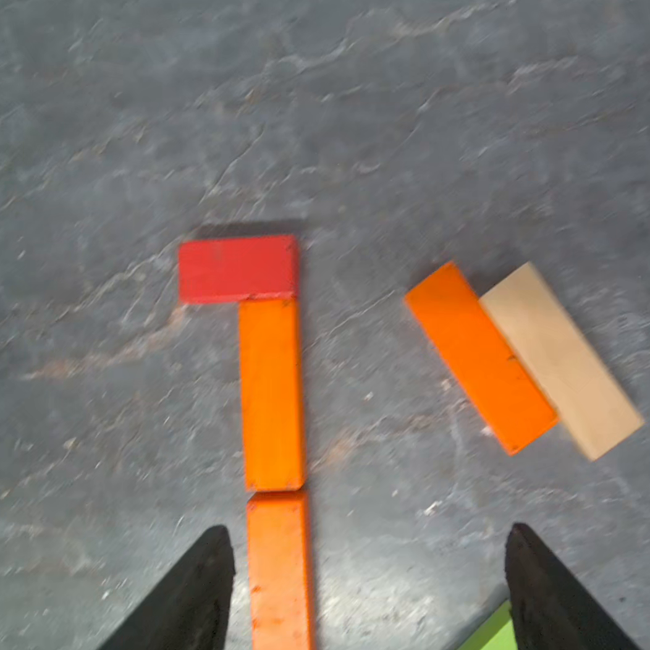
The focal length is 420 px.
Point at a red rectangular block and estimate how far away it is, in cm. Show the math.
Position in the image: (229, 270)
Endpoints: (178, 273), (298, 266)
Apparent size = sqrt((298 - 178)^2 + (273 - 266)^2) = 120 px
Real size: about 6.4 cm
Depth = focal length * real size / apparent size = 420 * 6.4 / 120 = 22.4 cm
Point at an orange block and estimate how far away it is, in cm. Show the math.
Position in the image: (510, 402)
Endpoints: (426, 278), (535, 438)
Apparent size = sqrt((535 - 426)^2 + (438 - 278)^2) = 194 px
Real size: about 9.1 cm
Depth = focal length * real size / apparent size = 420 * 9.1 / 194 = 19.7 cm
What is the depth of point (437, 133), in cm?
22.7
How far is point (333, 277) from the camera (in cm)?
22.8
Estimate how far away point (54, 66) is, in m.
0.246
